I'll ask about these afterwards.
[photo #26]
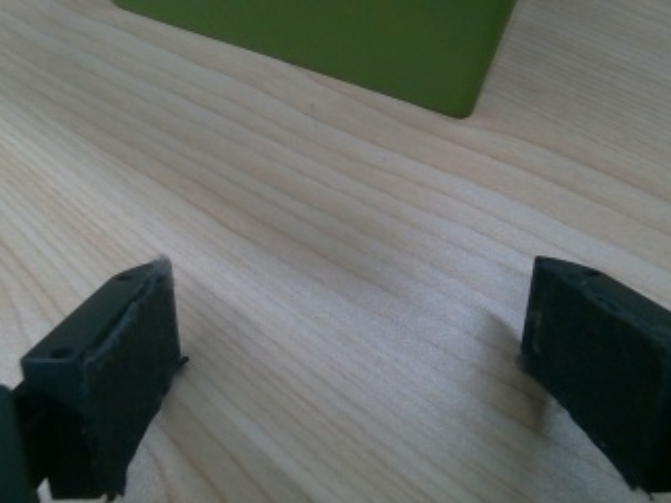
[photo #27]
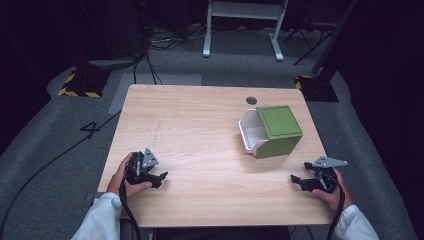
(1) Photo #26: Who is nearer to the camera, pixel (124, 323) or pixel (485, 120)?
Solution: Pixel (124, 323), by the look of it.
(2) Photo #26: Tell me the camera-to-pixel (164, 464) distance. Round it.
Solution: Estimated at 4 inches.
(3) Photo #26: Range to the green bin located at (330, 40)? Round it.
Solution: The depth is 5 inches.
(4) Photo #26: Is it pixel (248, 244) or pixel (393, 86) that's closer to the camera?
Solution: It looks like pixel (248, 244) is nearer.
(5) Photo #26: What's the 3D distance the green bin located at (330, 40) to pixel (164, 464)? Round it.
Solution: roughly 5 inches
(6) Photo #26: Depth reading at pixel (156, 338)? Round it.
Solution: 3 inches or so.
